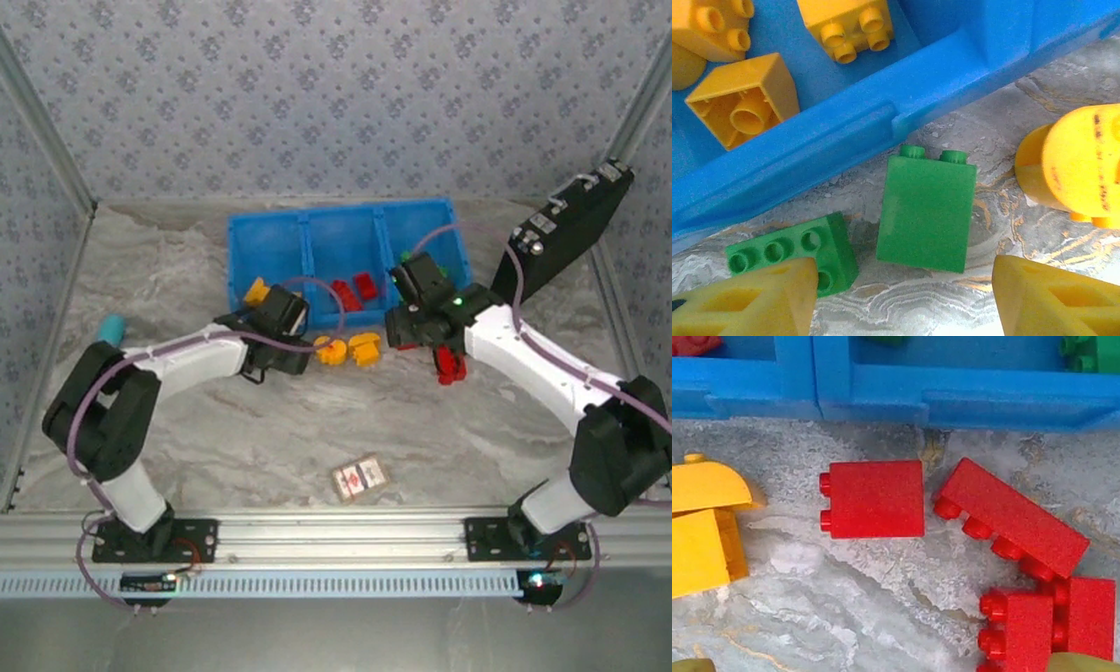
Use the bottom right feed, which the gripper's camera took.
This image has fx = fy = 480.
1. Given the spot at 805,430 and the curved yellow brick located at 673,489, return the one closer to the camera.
the curved yellow brick located at 673,489
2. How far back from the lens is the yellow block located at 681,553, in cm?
19.1 cm
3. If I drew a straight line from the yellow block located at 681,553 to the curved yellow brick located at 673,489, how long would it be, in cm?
2.6 cm
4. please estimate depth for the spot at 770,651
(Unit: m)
0.221 m
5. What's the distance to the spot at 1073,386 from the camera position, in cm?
18.0 cm
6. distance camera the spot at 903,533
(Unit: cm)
19.7 cm
